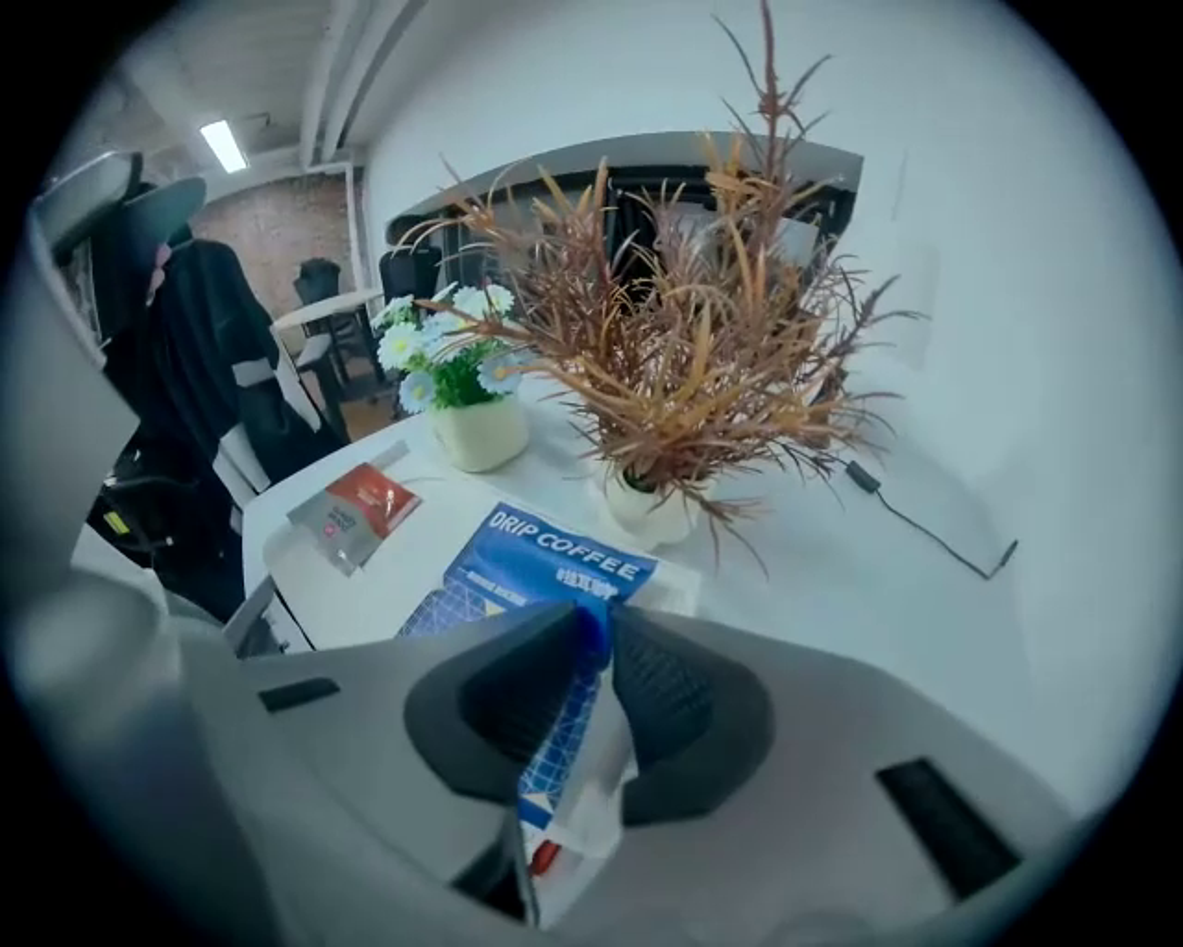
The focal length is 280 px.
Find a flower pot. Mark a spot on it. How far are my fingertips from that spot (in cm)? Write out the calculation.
Where the fingertips would meet: at (578, 598), depth ≈ 10.7 cm
Flower pot: at (487, 435), depth ≈ 27.4 cm
Forward = object depth - fingertip depth = 27.4 - 10.7 = 16.7 cm
Right of the fingertips ≈ -10.5 cm
Down from the fingertips ≈ -8.6 cm
Distance = √(forward² + right² + down²) = √(16.7² + (-10.5)² + (-8.6)²) = 21.5 cm
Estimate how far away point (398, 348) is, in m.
0.177
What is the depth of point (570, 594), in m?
0.131
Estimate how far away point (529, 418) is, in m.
0.383
